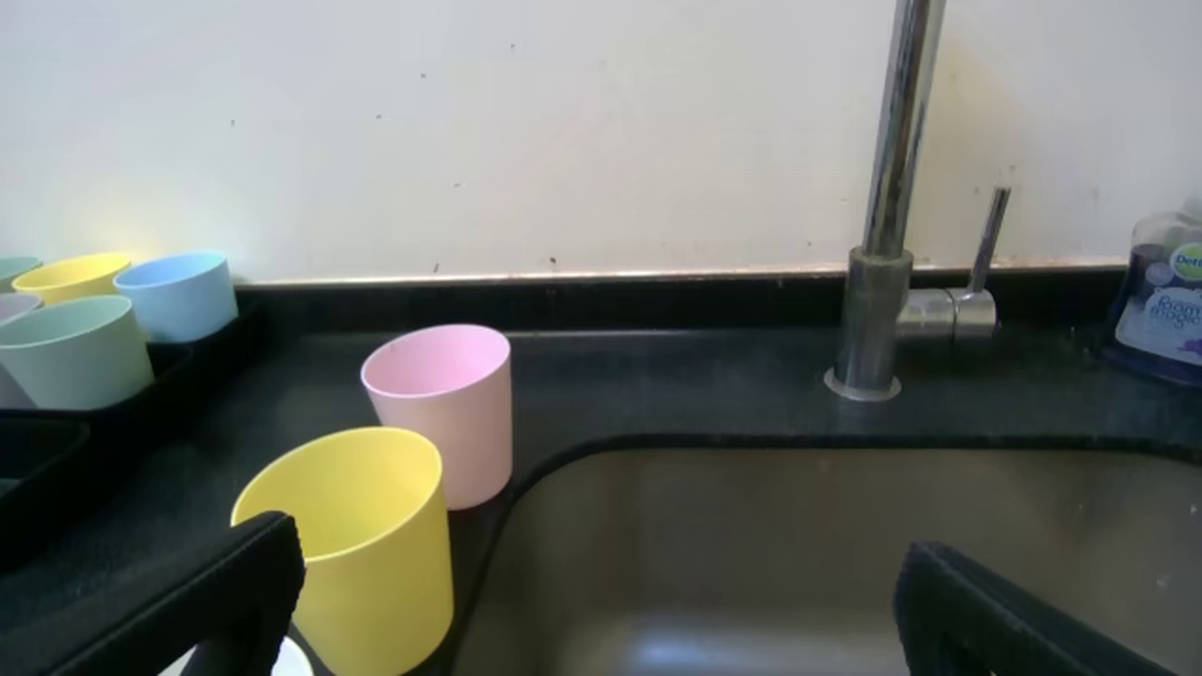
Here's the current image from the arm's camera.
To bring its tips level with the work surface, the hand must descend 162 millimeters.
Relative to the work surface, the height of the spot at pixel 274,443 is 0 millimeters.
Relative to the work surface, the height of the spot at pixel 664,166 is 129 millimeters.
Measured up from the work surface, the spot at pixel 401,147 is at 153 millimeters.
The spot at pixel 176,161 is 153 millimeters above the work surface.
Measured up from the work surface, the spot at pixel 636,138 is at 151 millimeters.
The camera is 240 millimeters above the work surface.
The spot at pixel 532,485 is 0 millimeters above the work surface.
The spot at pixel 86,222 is 106 millimeters above the work surface.
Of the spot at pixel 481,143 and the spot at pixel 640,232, the spot at pixel 640,232 is lower.
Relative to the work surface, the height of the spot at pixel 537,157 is 141 millimeters.
